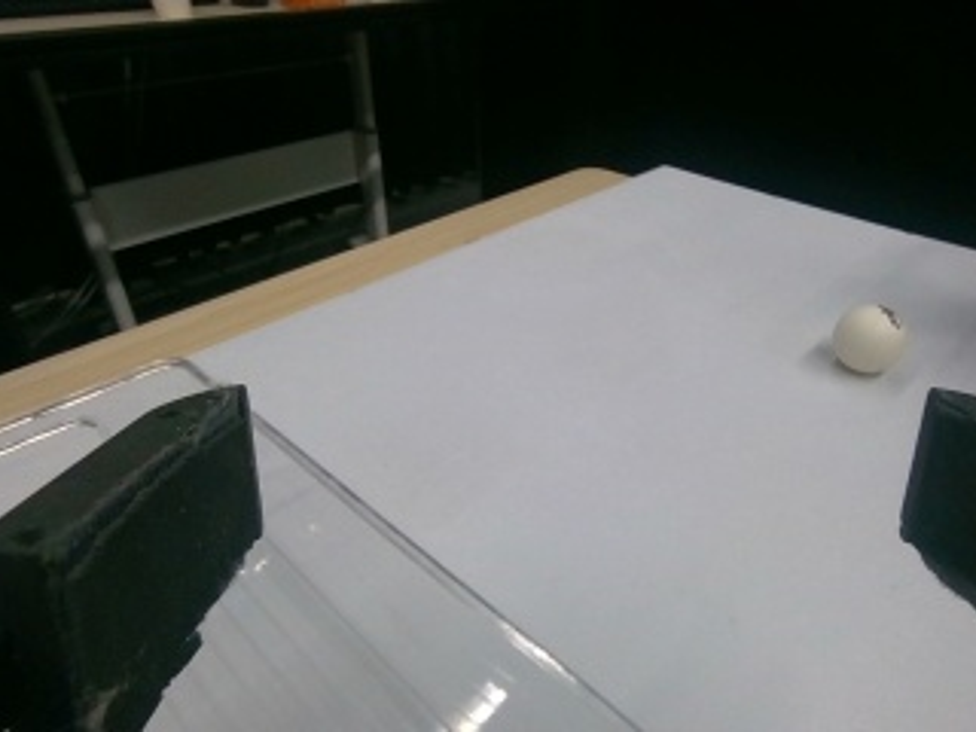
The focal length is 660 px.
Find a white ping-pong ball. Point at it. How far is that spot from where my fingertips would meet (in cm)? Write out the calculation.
Where the fingertips would meet: pixel (578, 410), depth ~ 11.4 cm
White ping-pong ball: pixel (870, 337), depth ~ 37.7 cm
Ahead = object depth - fingertip depth = 37.7 - 11.4 = 26.3 cm
Right of the fingertips ~ 19.0 cm
Down from the fingertips ~ -2.4 cm
Total distance = sqrt(ahead**2 + right**2 + down**2) = sqrt(26.3**2 + 19.0**2 + (-2.4)**2) = 32.5 cm
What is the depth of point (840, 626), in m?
0.259
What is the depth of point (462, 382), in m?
0.392
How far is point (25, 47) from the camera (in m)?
0.896
